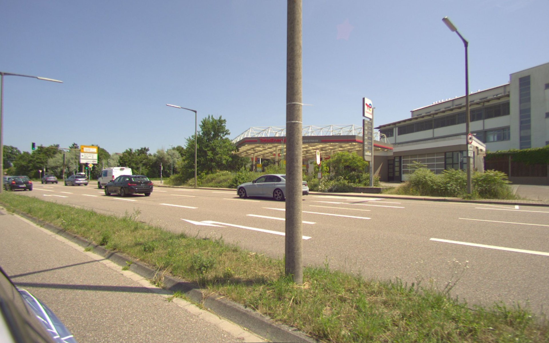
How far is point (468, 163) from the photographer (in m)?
26.6

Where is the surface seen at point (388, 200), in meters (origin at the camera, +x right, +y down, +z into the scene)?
(6.63, 1.63, 15.97)

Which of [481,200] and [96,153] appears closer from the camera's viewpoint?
[481,200]

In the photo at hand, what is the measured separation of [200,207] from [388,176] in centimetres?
3452

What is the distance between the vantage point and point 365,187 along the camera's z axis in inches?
829

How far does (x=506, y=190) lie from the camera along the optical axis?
51.3ft

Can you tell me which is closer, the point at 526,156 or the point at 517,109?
the point at 526,156

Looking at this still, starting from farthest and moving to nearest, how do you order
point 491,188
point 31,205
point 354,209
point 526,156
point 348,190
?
1. point 526,156
2. point 348,190
3. point 491,188
4. point 31,205
5. point 354,209

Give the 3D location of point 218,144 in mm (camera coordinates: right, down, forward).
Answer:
(-7108, -3514, 39212)

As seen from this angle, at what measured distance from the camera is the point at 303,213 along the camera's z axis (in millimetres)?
10675

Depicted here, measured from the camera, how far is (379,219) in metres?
8.91

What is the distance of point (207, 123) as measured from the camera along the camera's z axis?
38023 millimetres

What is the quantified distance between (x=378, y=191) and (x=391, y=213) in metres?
10.9

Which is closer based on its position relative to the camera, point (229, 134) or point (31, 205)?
point (31, 205)

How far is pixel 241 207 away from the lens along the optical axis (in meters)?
12.9

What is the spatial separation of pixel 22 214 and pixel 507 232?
1571 cm

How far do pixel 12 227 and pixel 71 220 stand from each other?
6.56 ft

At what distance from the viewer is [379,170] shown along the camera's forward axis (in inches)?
1609

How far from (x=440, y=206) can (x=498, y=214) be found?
8.91 ft

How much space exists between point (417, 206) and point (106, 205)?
48.4 feet

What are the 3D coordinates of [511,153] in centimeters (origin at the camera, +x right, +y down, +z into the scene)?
(2980, -204, 3523)

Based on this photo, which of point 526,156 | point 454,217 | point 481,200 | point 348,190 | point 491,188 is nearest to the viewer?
point 454,217

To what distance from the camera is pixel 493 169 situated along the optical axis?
54.3 ft
